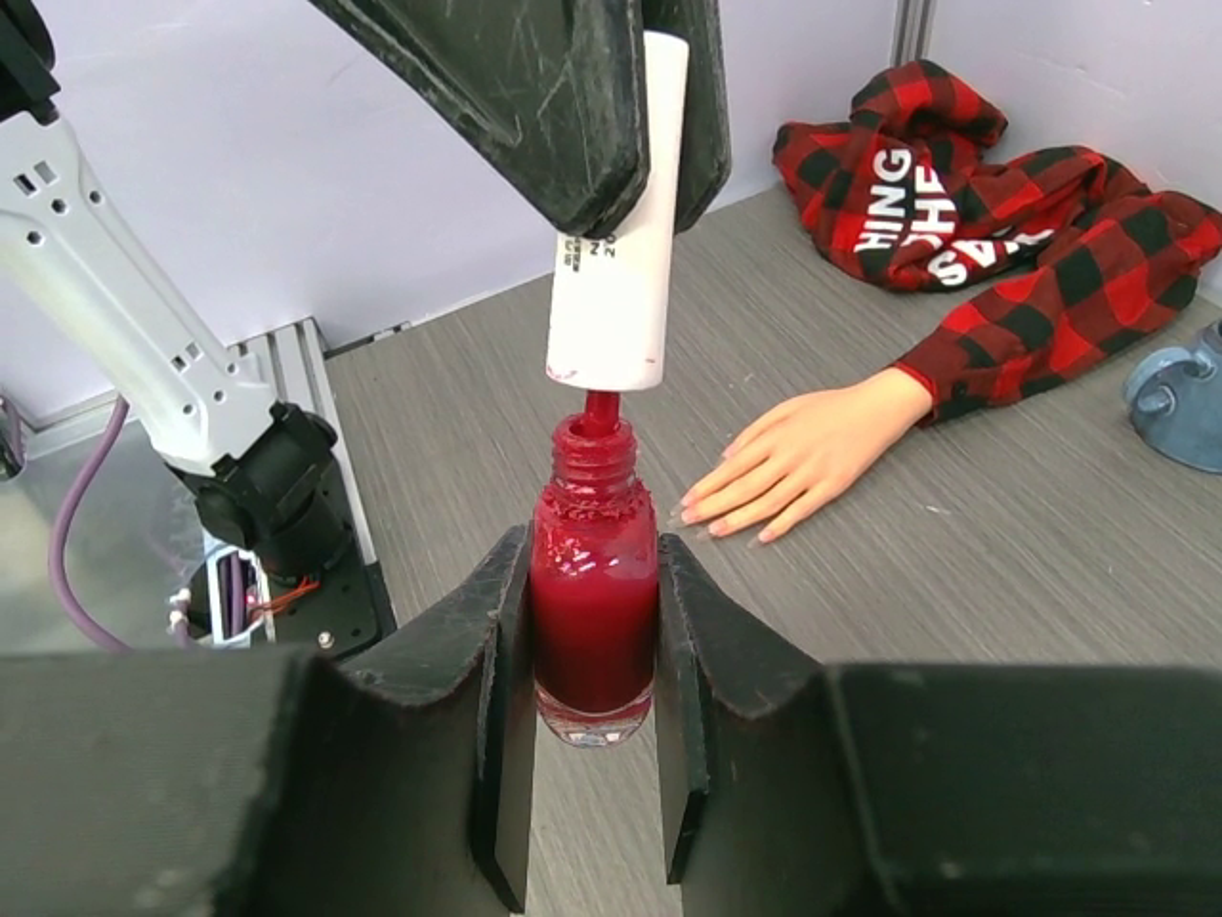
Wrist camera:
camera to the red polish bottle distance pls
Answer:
106 mm.
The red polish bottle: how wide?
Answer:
19 mm.
